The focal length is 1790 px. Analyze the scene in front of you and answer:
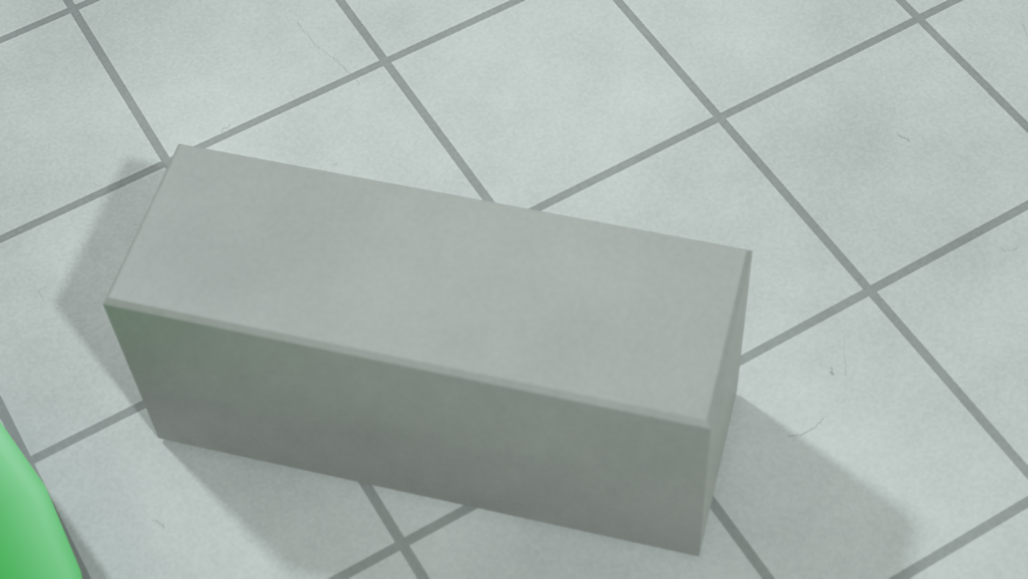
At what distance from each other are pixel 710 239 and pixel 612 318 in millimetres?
66

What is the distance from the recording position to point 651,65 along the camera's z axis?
1.160 ft

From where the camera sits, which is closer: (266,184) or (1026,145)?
(266,184)

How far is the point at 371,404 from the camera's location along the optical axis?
0.915 feet

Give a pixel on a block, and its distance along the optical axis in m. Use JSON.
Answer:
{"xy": [436, 344], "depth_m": 0.267}

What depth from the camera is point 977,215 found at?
0.33 meters

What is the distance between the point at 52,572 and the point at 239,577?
3.1cm

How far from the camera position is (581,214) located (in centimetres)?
33.4

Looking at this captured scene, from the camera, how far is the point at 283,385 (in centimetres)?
28.1

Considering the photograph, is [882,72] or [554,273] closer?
[554,273]

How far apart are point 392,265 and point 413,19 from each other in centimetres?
10.1

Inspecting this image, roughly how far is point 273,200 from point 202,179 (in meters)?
0.01

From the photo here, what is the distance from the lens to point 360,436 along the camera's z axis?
11.37 inches

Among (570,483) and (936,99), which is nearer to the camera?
(570,483)

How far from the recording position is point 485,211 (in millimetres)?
281

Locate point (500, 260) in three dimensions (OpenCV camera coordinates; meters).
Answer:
(-0.002, -0.004, 0.276)

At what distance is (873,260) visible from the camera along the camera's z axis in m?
0.33

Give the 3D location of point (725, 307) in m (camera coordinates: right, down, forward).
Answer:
(0.032, 0.003, 0.269)
